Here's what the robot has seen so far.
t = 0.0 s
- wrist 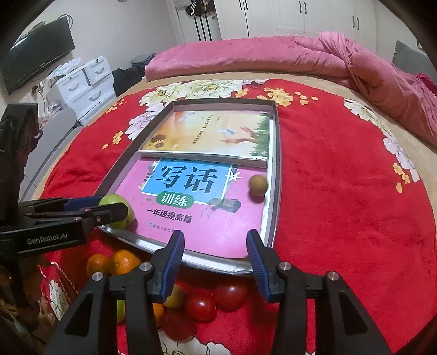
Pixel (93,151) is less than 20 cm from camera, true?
nope

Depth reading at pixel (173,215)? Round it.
19 cm

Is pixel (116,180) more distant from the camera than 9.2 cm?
yep

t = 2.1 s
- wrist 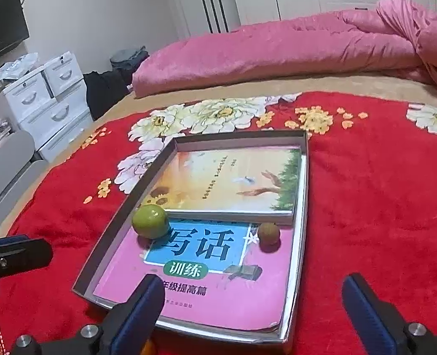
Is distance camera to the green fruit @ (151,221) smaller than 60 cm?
yep

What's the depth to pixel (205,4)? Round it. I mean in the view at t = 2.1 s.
284 cm

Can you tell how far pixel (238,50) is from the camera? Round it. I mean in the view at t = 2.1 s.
73 cm

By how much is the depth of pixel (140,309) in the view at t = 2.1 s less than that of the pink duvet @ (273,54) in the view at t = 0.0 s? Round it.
37 cm

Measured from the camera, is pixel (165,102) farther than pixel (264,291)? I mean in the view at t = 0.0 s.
yep

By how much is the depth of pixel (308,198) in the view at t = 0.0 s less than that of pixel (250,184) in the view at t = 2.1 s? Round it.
15 cm

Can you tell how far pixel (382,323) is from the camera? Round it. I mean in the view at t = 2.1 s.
6 cm

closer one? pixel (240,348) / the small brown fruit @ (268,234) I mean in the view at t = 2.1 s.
pixel (240,348)

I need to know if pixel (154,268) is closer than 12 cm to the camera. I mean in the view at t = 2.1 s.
nope

